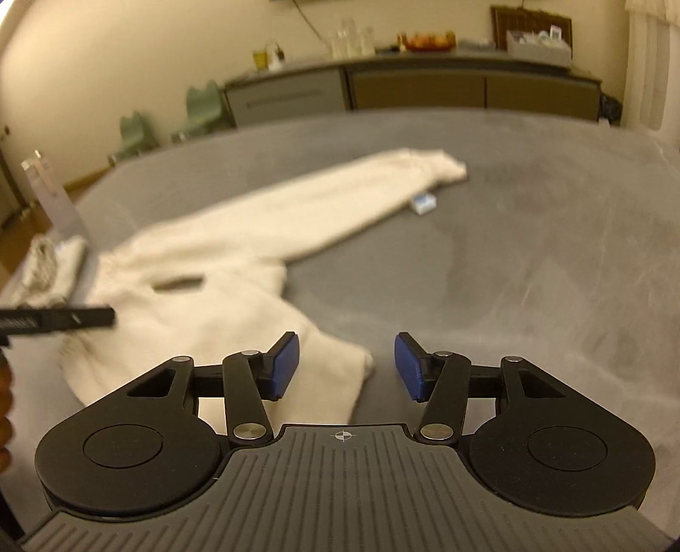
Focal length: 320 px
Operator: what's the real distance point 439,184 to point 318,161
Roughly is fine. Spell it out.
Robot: Fifteen centimetres
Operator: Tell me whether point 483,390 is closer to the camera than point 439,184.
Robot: Yes
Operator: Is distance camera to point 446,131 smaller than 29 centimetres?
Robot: No
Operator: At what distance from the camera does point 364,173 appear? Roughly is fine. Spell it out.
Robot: Thirty-three centimetres
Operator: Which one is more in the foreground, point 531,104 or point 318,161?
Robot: Point 318,161
